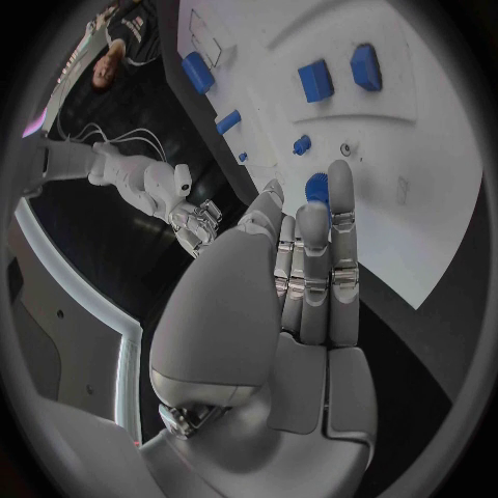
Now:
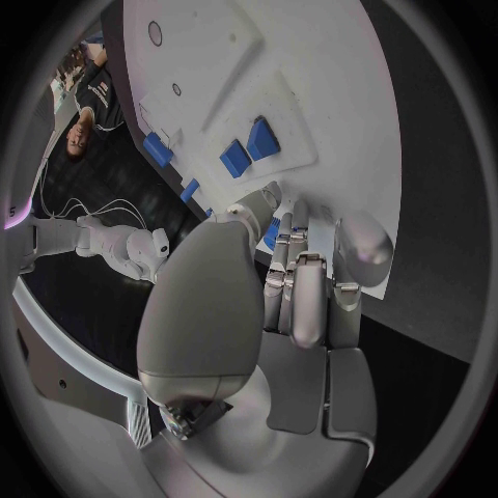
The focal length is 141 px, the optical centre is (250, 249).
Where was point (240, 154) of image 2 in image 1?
[323, 77]
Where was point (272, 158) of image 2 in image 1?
[366, 95]
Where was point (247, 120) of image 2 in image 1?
[348, 42]
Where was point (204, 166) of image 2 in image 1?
[255, 96]
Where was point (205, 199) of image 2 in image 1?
[242, 141]
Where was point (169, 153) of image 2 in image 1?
[210, 78]
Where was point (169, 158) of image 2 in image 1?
[208, 85]
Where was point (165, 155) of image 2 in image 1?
[205, 79]
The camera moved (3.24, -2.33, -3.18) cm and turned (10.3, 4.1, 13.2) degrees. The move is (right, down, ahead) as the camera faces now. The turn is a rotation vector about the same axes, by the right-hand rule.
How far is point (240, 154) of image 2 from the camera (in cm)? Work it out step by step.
Same point in image 1: (323, 77)
Lens distortion: too large to triangulate
Depth by eye: about 10.8 cm
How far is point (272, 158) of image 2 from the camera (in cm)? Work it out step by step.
Same point in image 1: (366, 95)
Lens distortion: too large to triangulate
Depth by eye: about 9.8 cm
